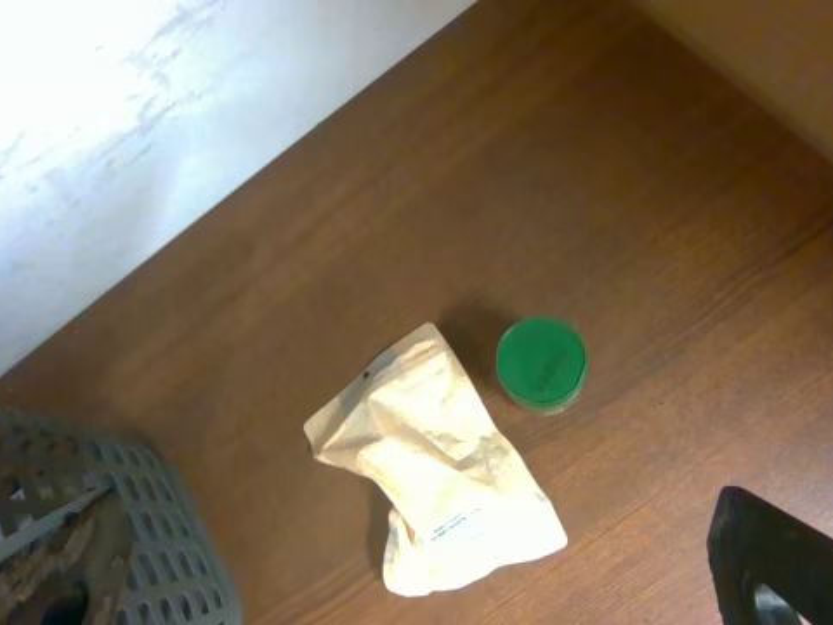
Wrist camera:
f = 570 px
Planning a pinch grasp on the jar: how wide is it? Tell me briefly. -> 2.7 inches
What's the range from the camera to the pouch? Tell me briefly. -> Roughly 17.7 inches from the viewpoint.
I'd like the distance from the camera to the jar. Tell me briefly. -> Depth: 16.3 inches.
